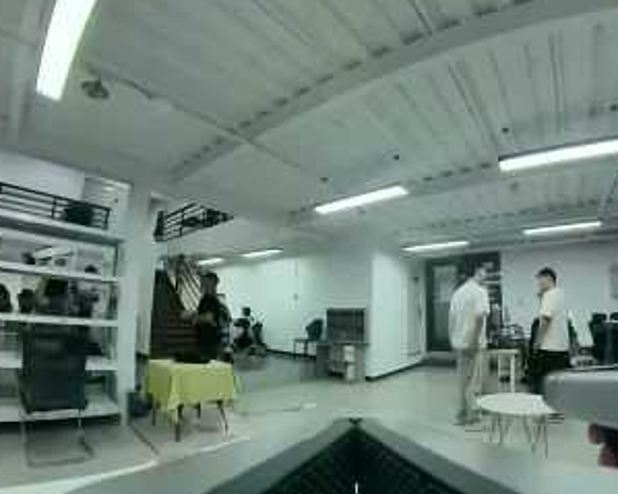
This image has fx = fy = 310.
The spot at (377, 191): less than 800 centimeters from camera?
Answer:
Yes.
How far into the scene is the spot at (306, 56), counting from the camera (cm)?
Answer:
212
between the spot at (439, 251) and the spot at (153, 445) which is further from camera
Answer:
spot at (439, 251)
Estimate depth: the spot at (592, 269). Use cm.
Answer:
462
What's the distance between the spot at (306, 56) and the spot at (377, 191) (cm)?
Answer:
161
